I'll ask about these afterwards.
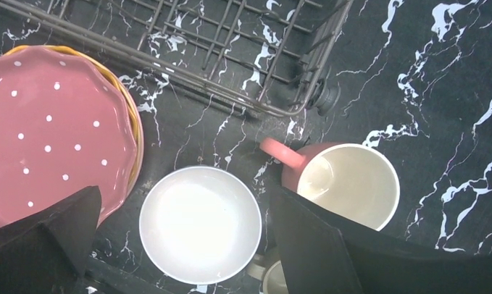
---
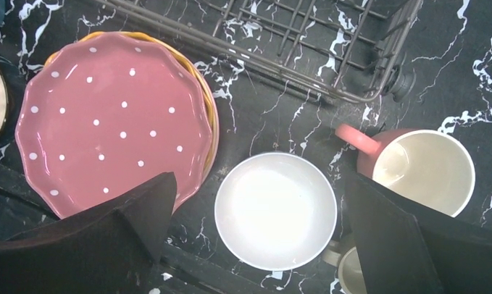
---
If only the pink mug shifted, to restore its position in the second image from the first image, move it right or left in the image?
right
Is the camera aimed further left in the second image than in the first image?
yes
